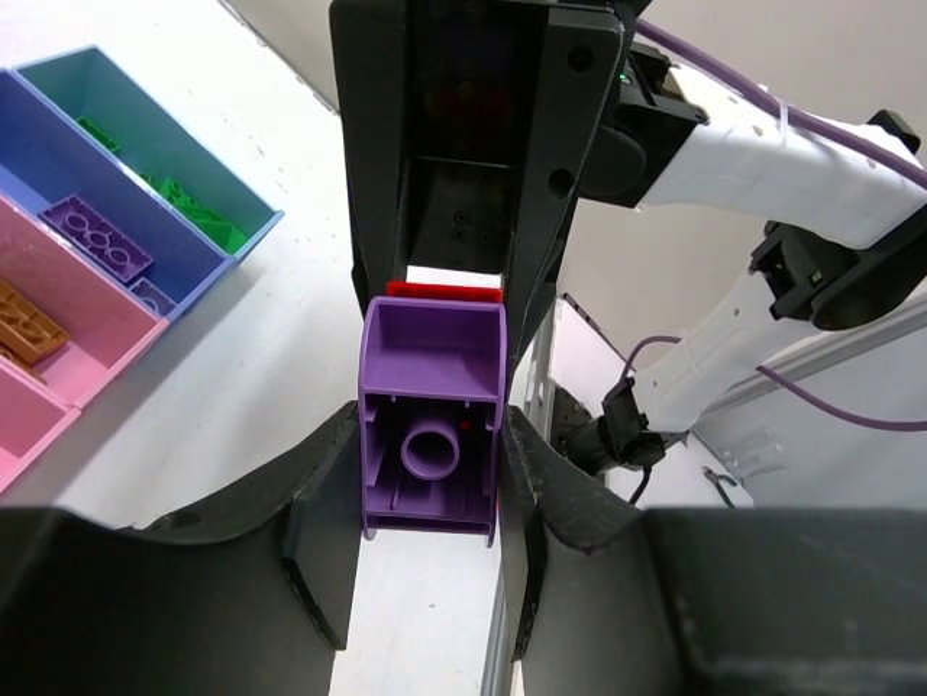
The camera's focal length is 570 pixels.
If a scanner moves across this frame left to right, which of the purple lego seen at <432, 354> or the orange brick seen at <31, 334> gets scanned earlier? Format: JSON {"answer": "the orange brick"}
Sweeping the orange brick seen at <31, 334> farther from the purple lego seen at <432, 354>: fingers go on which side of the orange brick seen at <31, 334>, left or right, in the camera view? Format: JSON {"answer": "right"}
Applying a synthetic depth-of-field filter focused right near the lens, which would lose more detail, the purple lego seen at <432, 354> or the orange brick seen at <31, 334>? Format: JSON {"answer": "the orange brick"}
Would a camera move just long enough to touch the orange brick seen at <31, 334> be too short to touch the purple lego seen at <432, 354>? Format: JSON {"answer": "no"}
